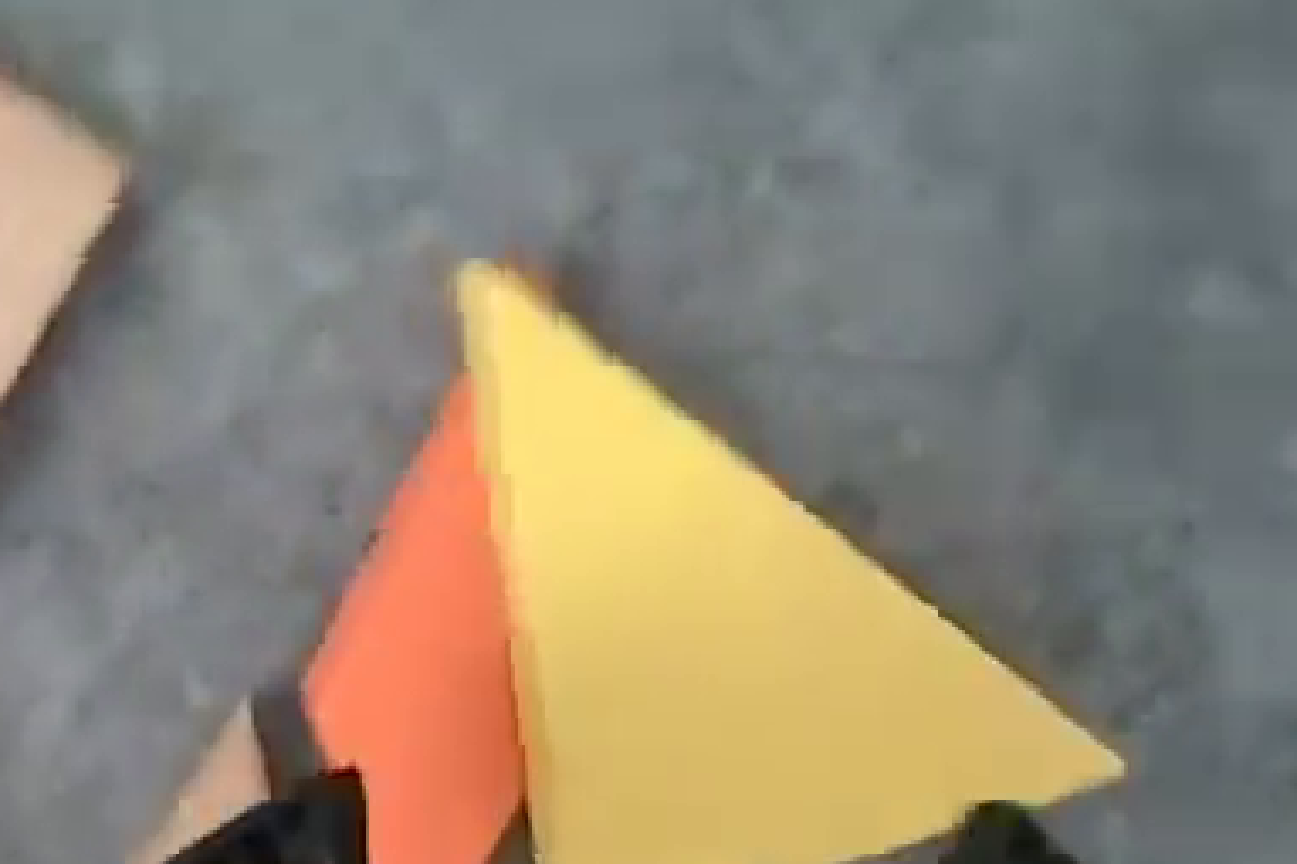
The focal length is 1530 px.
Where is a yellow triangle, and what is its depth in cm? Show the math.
Location: (746, 709)
Edge pixels: (536, 843), (801, 509)
Apparent size = sqrt((801 - 536)^2 + (843 - 509)^2) = 426 px
Physical size ≈ 4.4 cm
Distance = focal length * physical size / apparent size = 1530 * 4.4 / 426 = 15.8 cm
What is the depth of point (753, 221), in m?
0.159
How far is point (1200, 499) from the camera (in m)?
0.177
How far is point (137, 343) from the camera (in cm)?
15.0
